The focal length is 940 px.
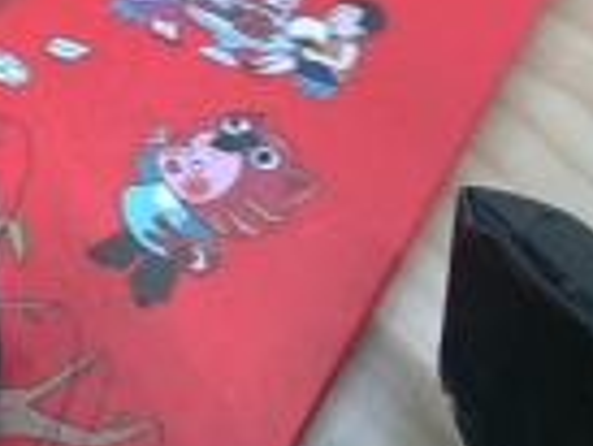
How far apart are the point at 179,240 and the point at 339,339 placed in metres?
0.02

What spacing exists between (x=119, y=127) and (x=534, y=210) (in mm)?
51

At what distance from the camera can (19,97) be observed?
0.384 feet

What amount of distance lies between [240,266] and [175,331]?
11 mm

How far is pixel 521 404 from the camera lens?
84 mm

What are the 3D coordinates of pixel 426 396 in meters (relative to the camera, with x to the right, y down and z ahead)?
(0.015, 0.021, 0.120)

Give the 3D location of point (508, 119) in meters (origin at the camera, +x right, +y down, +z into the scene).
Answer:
(0.030, -0.015, 0.144)

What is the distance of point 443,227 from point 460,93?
0.02 m

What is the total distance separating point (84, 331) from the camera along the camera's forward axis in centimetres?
9.8

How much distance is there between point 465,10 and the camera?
0.15 meters

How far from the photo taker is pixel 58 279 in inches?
3.95

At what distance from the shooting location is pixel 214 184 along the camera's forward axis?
0.366 feet

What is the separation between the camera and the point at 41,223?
10.5cm

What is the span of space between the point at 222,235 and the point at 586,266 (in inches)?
1.61

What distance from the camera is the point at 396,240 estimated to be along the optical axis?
0.11 metres

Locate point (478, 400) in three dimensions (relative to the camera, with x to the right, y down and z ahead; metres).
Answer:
(0.016, 0.016, 0.091)

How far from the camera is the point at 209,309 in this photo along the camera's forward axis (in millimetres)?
102

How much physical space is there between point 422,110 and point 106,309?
49 mm
